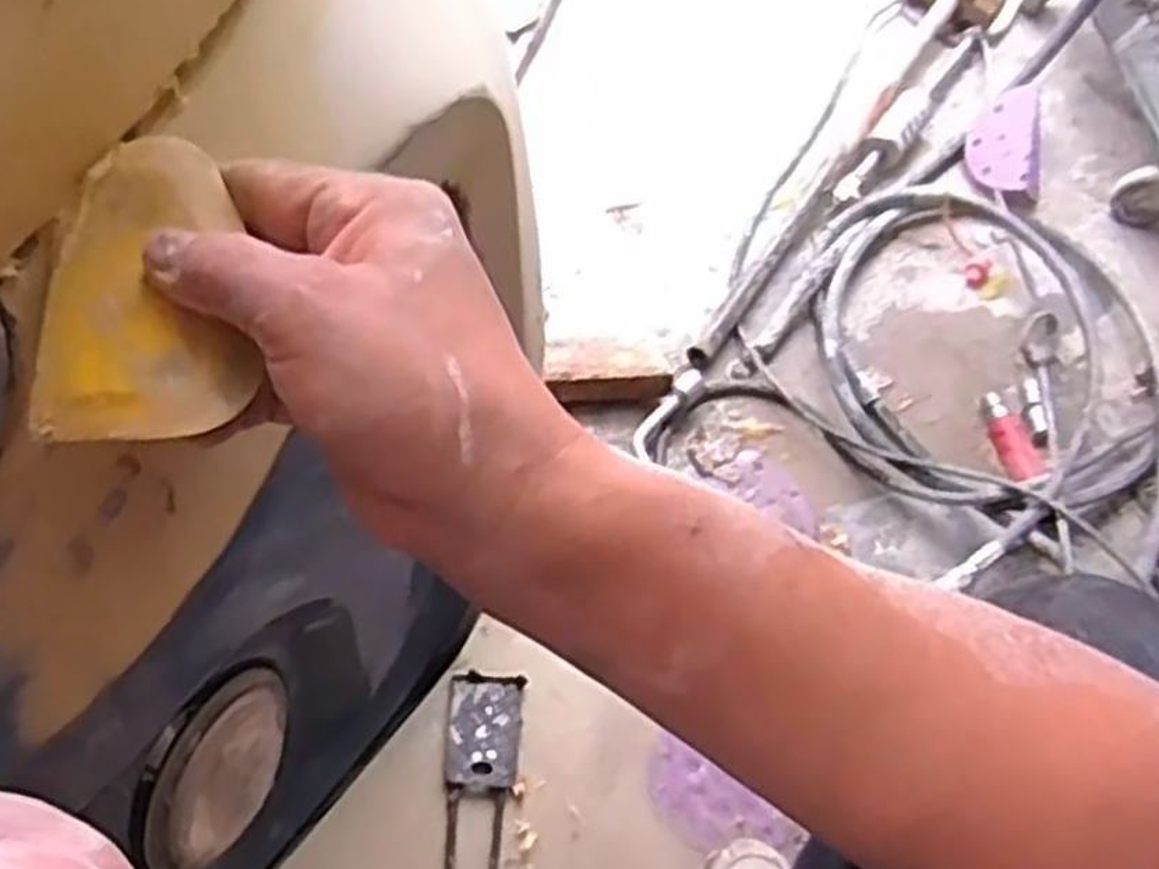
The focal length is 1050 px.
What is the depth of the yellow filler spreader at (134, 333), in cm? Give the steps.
Endpoints: (146, 136), (146, 442)
Physical size ≈ 9.3 cm
Size in pixels = 442 − 136 = 306 px
Depth = focal length × physical size / size in pixels = 1050 × 9.3 / 306 = 31.9 cm
